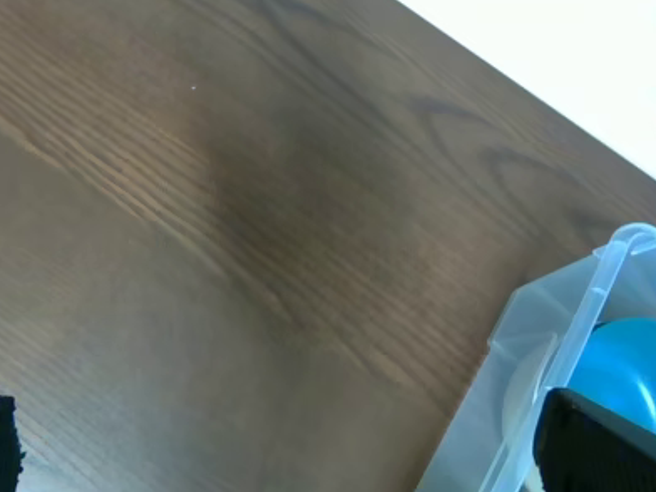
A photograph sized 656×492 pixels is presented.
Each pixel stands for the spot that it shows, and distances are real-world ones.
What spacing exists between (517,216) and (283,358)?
0.901 ft

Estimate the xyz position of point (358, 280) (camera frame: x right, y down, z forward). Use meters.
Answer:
(0.025, 0.029, 0.478)

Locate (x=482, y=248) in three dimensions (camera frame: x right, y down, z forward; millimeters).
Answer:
(143, 2, 529)

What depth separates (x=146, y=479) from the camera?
15.06 inches

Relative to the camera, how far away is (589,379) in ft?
1.623

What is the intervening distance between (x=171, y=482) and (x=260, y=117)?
0.309 metres

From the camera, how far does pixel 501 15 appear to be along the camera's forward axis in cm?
53.9

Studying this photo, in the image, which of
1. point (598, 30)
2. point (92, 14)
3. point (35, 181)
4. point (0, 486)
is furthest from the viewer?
point (598, 30)

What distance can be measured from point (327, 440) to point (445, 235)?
0.214 m

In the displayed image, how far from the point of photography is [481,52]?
58.7 cm

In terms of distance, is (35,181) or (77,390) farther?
(35,181)

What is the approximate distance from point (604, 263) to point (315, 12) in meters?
0.346

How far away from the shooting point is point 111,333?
39.8 cm

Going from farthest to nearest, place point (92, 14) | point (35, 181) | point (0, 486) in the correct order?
1. point (92, 14)
2. point (35, 181)
3. point (0, 486)

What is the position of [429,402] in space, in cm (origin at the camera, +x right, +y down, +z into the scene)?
(8.3, 13.1, 47.2)

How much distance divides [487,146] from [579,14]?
139 millimetres

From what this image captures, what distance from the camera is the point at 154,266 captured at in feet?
1.382

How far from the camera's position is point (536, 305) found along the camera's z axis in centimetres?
47.0

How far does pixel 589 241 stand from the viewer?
0.573 metres

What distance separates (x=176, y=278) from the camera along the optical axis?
16.74 inches

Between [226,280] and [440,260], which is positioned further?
[440,260]

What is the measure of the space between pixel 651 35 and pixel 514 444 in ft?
1.236

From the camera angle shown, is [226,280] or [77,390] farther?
[226,280]
